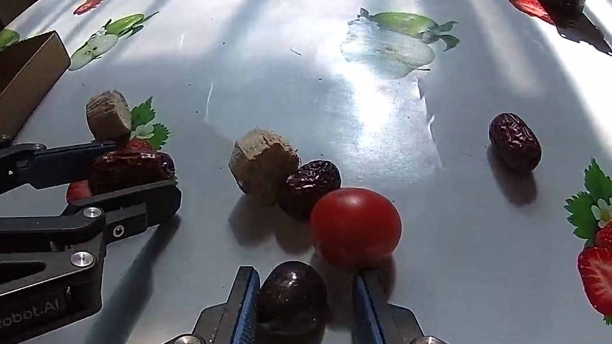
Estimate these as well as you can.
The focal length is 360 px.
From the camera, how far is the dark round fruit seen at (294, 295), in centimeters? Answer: 10.8 centimeters
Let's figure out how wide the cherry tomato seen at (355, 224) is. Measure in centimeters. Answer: 3.1 centimeters
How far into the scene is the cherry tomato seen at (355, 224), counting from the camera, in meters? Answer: 0.114 meters
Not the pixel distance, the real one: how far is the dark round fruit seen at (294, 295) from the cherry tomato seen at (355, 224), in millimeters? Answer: 30 millimeters
